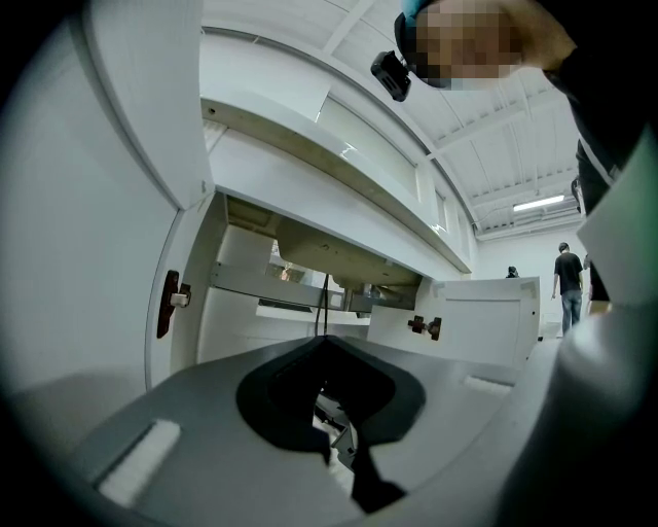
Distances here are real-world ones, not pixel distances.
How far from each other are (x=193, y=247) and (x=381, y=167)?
5.801 ft

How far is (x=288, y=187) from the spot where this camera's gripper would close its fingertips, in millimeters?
180

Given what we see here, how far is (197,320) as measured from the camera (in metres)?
0.373

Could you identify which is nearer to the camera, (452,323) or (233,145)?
(233,145)

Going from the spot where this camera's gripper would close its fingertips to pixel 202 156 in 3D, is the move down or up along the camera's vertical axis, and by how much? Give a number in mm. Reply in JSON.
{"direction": "up", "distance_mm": 138}

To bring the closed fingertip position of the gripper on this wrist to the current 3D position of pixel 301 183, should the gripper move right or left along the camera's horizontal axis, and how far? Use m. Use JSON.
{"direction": "left", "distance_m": 0.040}

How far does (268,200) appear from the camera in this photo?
0.582 feet

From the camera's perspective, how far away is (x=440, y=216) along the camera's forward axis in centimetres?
224.3

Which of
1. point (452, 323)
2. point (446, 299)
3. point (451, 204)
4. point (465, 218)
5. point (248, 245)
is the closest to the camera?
point (452, 323)

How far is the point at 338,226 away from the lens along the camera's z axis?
0.228 metres

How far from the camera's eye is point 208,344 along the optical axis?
461mm

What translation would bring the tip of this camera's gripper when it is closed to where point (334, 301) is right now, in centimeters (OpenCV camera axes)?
(3.9, 13.8, 60.5)

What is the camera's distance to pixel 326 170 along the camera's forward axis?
22.0 centimetres

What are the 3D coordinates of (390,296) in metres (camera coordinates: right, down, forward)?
(0.259, 0.145, 0.577)

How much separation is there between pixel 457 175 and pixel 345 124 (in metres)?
2.321

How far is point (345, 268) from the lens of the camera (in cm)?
41.2

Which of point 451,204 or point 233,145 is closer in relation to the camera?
point 233,145

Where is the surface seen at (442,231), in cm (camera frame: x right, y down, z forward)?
(32.8, -8.2, 36.6)

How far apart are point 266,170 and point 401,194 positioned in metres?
0.241

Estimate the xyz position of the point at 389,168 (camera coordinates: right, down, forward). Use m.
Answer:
(0.727, -1.041, 1.523)

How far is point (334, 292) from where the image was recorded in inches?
28.30

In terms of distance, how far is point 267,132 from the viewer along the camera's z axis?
0.163m

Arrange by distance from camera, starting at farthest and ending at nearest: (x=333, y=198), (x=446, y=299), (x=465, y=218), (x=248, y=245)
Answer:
(x=465, y=218), (x=248, y=245), (x=446, y=299), (x=333, y=198)

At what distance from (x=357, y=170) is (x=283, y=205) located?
12.5 cm

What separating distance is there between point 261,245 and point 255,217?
6.99 inches

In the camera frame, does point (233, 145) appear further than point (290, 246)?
No

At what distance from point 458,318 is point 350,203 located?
39.0cm
